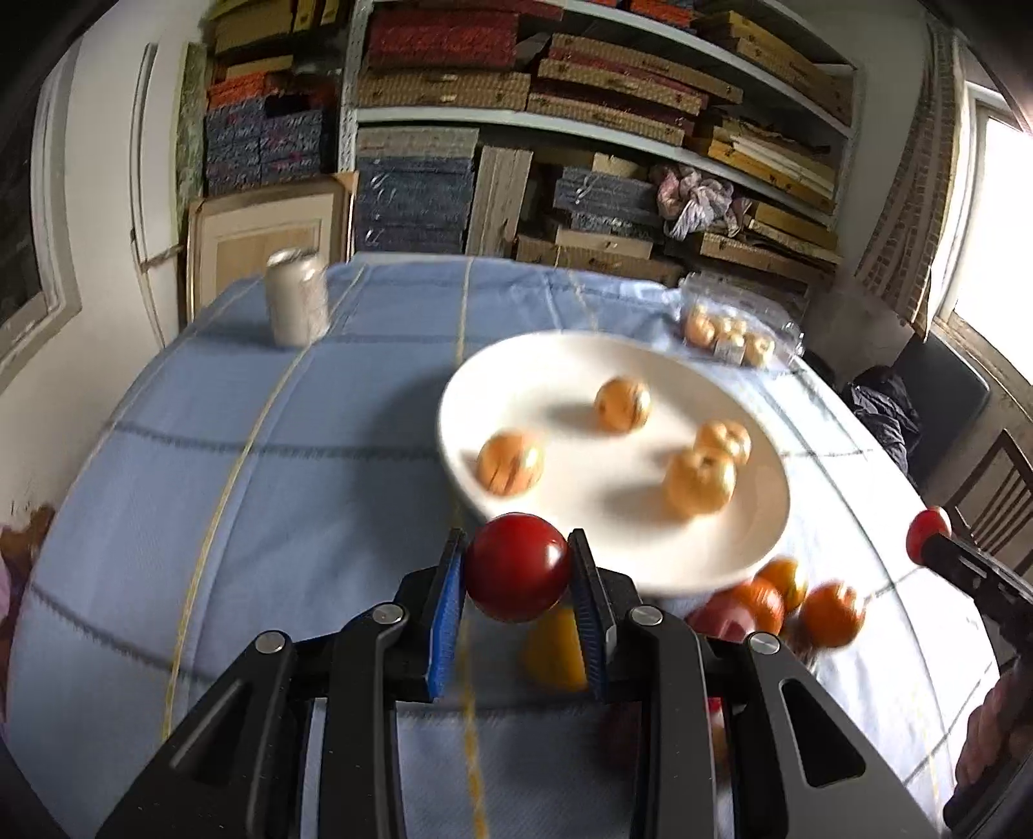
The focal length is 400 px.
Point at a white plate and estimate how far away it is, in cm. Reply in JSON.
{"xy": [536, 383], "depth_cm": 32.4}
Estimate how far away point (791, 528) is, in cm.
25.4
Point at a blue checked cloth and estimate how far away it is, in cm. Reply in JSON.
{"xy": [256, 488], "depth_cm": 21.7}
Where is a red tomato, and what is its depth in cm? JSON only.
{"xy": [514, 563], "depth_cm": 10.3}
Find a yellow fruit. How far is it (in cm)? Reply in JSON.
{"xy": [550, 656], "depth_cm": 14.6}
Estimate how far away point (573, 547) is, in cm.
11.3
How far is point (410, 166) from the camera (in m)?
1.02
